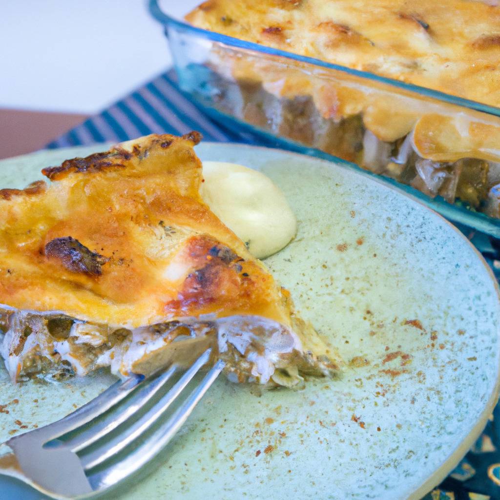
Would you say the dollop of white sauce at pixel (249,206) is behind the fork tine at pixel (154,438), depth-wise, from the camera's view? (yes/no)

Yes.

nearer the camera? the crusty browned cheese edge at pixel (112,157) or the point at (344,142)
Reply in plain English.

Of the two, the crusty browned cheese edge at pixel (112,157) and the point at (344,142), the one nearest the camera is the crusty browned cheese edge at pixel (112,157).

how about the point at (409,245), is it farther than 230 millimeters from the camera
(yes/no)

Yes.

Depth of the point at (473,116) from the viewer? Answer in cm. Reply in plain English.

Along the camera's viewing axis, the point at (473,116) is 30.8 centimeters out.

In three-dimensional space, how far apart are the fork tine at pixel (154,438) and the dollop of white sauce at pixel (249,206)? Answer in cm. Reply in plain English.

The distance of the fork tine at pixel (154,438) from the dollop of white sauce at pixel (249,206) is about 9.5 centimeters.

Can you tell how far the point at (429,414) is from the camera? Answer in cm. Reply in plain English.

The point at (429,414) is at a depth of 24.4 centimeters.

